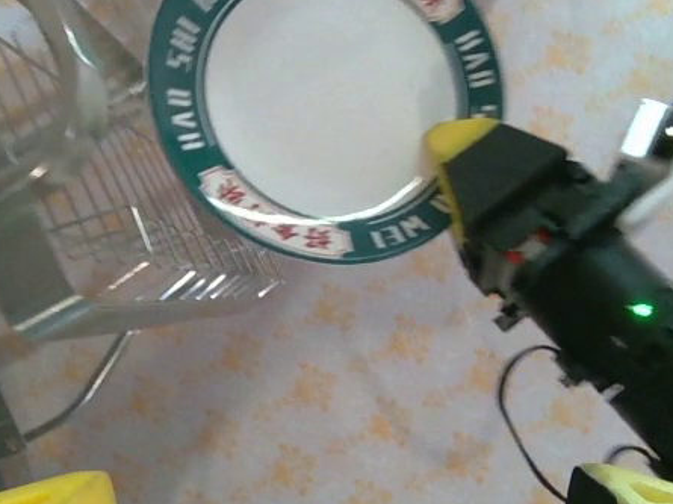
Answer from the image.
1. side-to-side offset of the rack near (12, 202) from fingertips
left: 11.7 cm
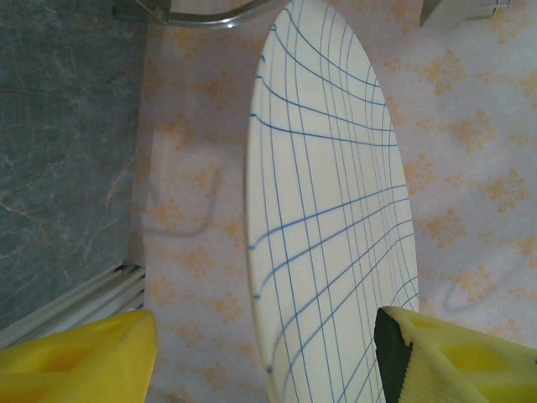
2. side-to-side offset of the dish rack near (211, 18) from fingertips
left: 6.5 cm
